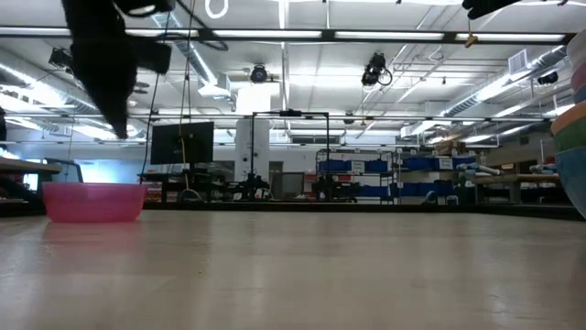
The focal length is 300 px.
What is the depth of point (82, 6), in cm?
35.4
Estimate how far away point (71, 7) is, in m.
0.35
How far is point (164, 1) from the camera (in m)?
0.38
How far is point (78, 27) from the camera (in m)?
0.36
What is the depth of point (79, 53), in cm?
29.9
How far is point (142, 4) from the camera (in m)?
0.38
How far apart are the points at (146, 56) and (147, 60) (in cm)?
1.5
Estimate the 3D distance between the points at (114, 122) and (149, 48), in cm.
10.7
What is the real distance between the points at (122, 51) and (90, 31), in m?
0.08
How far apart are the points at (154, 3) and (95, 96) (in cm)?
13.9
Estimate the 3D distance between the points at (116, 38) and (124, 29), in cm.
7.6
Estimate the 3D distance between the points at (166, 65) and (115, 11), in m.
0.09
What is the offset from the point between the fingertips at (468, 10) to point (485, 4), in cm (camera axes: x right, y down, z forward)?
2.4, -0.9, 0.0
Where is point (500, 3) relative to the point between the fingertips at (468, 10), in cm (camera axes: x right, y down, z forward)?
3.7, -0.5, -0.9
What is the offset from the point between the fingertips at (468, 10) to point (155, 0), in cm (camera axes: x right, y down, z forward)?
-40.9, 0.3, -3.1
